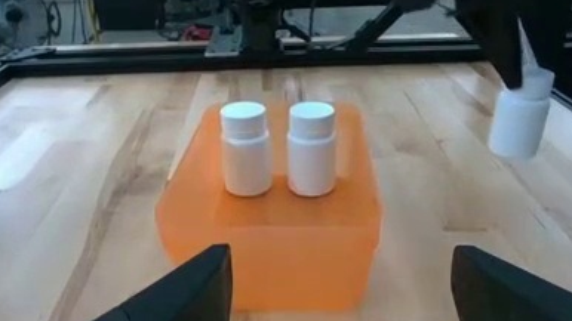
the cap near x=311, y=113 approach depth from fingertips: 274 mm
